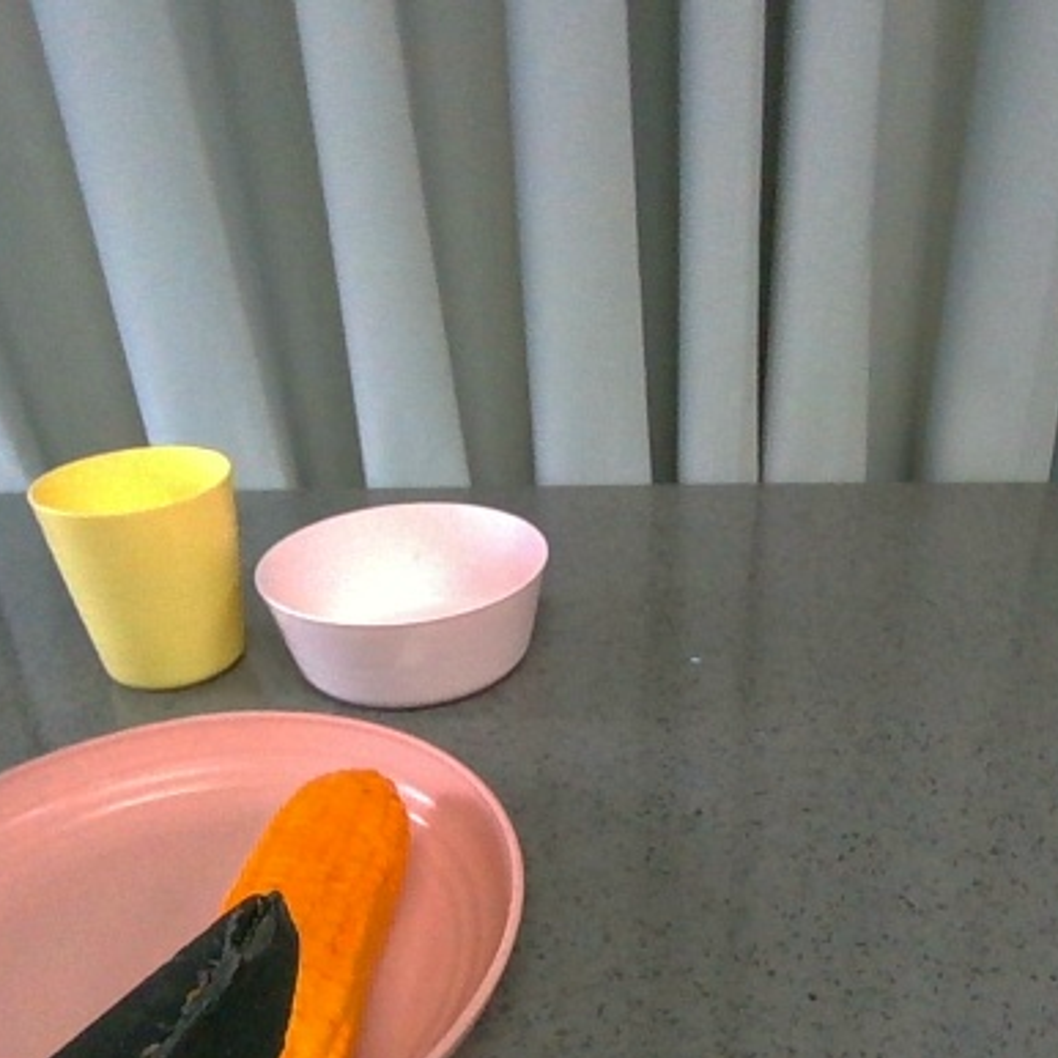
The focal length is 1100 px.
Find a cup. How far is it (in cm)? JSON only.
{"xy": [135, 519], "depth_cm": 40.3}
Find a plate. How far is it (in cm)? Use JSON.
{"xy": [26, 903], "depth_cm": 33.3}
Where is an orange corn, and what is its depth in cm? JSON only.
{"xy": [330, 851], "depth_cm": 30.4}
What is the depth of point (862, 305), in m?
0.60
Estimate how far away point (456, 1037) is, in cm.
25.6
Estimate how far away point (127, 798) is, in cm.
37.1
